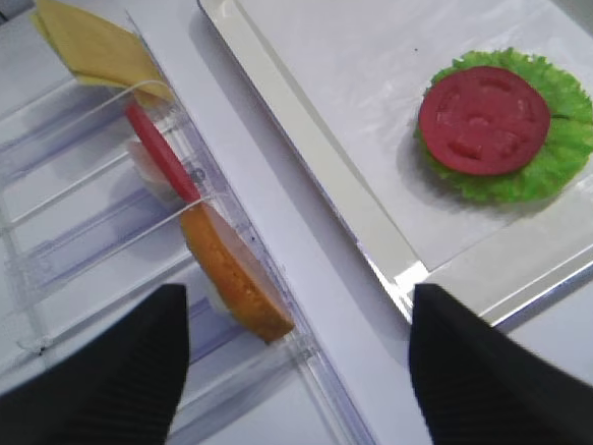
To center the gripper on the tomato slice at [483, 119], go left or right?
right
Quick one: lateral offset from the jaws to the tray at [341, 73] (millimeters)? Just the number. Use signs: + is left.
-37
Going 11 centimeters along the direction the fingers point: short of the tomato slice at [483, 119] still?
Yes
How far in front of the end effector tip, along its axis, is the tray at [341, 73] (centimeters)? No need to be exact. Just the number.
31
